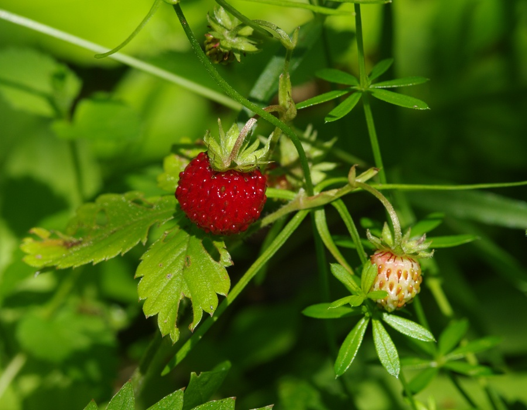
The distance of the strawberry calyx at 236,149 from the unripe strawberry at 398,267 is about 0.029m.
The distance of the red wild strawberry at 225,183 from the curved vine stem at 245,101 is about 0.014m.
The camera is separated from the red wild strawberry at 225,183 by 0.132m.
The depth of the unripe strawberry at 398,267 is 0.130m.
The depth of the spot at pixel 125,236 is 0.144m.
